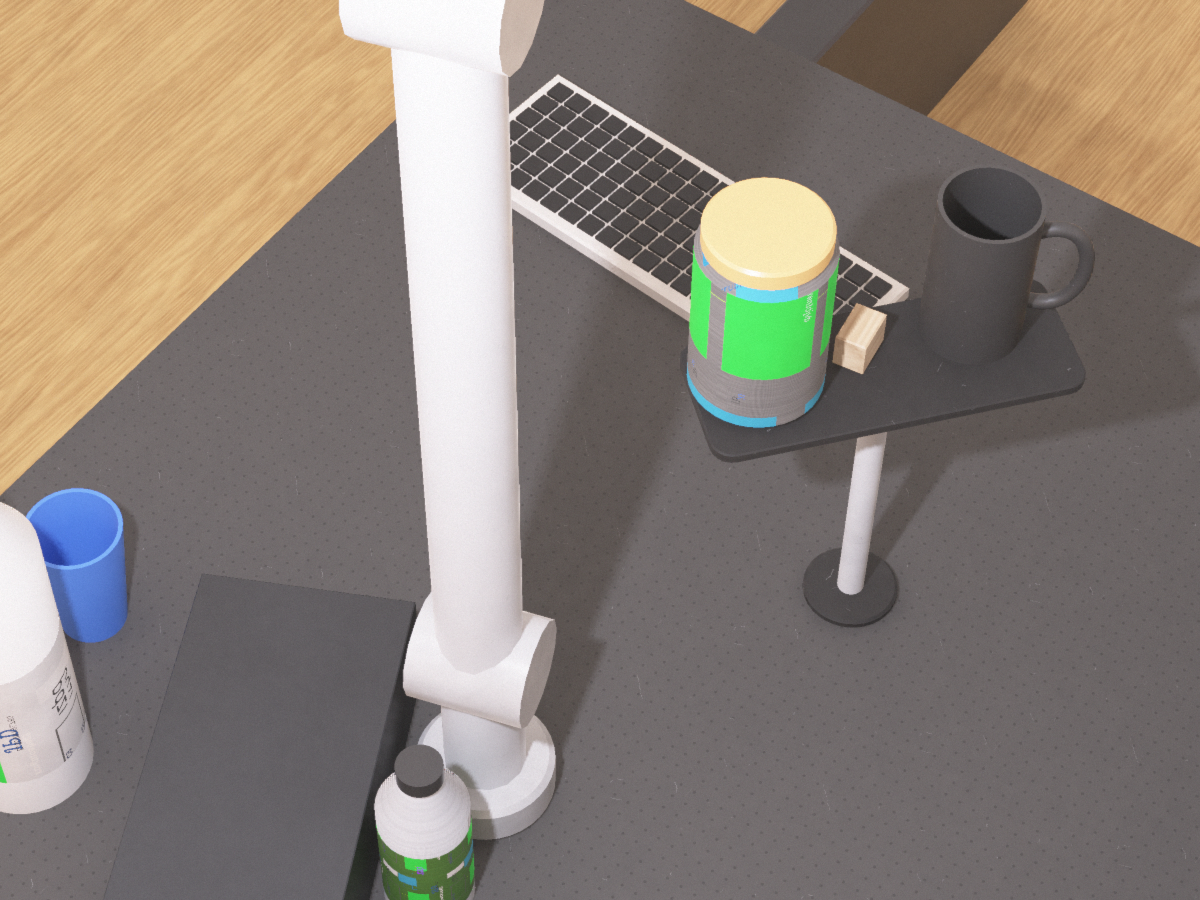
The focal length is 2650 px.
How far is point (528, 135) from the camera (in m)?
2.131
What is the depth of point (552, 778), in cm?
175.5
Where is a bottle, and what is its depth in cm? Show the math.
Position in the image: (425, 830)
Edges: (376, 825), (471, 820)
Span in pixels = sqrt((471 - 376)^2 + (825 - 820)^2) = 95 px
Real span ≈ 5.9 cm
Distance from the camera = focal length * real span / span in pixels = 2650 * 5.9 / 95 = 164.6 cm
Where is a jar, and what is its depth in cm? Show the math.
Position in the image: (762, 302)
Edges: (753, 426), (772, 178)
Span in pixels = sqrt((772 - 753)^2 + (426 - 178)^2) = 249 px
Real span ≈ 15.8 cm
Distance from the camera = focal length * real span / span in pixels = 2650 * 15.8 / 249 = 168.2 cm
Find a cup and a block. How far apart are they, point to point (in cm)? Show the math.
Cup: pixel (77, 542), depth ≈ 183.6 cm
Block: pixel (859, 338), depth ≈ 166.2 cm
Gap in the image plane ≈ 54.1 cm
Depth gap = 183.6 - 166.2 = 17.4 cm
Total distance = sqrt(gap in the image plane^2 + depth gap^2) = sqrt(54.1^2 + 17.4^2) = 56.8 cm
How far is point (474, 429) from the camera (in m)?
1.436
